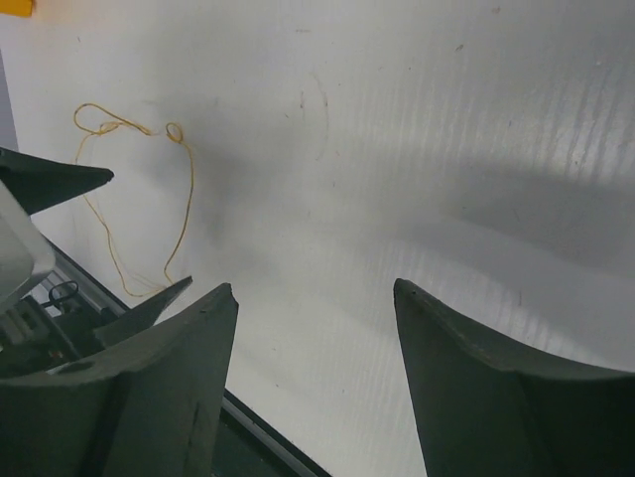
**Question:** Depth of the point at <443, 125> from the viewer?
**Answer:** 0.165 m.

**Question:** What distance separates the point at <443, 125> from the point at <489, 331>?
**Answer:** ~0.102 m

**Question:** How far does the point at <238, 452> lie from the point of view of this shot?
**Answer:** That's 0.330 m.

